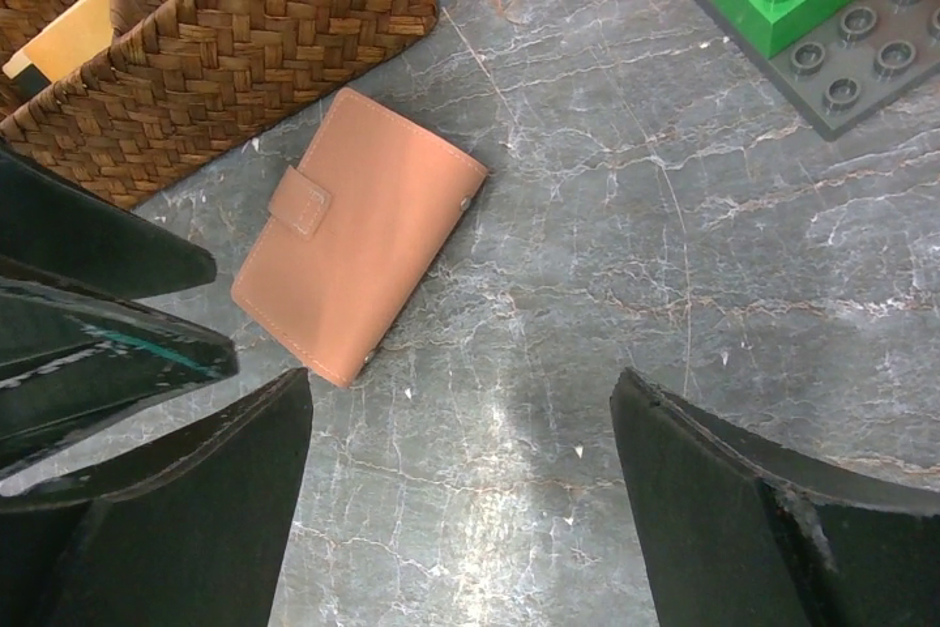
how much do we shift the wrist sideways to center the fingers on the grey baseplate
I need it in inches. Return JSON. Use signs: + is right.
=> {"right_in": 5.0}
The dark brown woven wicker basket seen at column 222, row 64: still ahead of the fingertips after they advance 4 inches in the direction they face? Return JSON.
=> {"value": true}
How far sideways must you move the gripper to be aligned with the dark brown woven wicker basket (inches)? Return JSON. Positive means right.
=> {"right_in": -4.0}
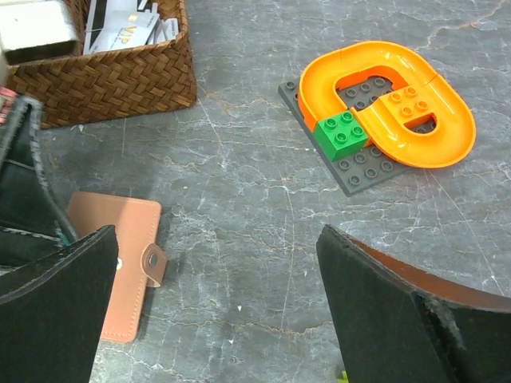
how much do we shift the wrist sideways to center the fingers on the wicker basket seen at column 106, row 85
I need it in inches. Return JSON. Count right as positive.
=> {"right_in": -3.7}
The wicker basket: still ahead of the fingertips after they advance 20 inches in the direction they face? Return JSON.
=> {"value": false}
